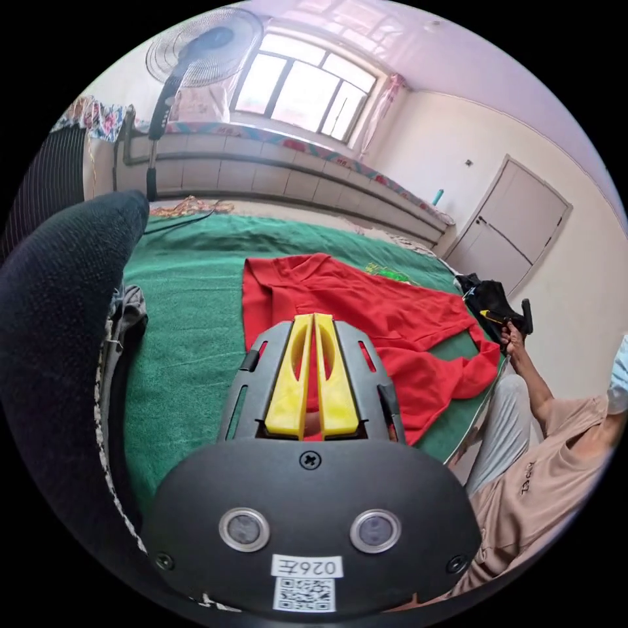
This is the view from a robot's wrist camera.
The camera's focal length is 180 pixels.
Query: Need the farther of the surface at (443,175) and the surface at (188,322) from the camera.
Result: the surface at (443,175)
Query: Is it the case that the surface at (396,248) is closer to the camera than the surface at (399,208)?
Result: yes
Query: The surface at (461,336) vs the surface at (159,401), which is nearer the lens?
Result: the surface at (159,401)
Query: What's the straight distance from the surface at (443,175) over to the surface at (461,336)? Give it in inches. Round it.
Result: around 147 inches
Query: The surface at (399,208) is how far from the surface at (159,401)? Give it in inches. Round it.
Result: around 107 inches
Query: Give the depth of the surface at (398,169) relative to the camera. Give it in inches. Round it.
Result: around 120 inches
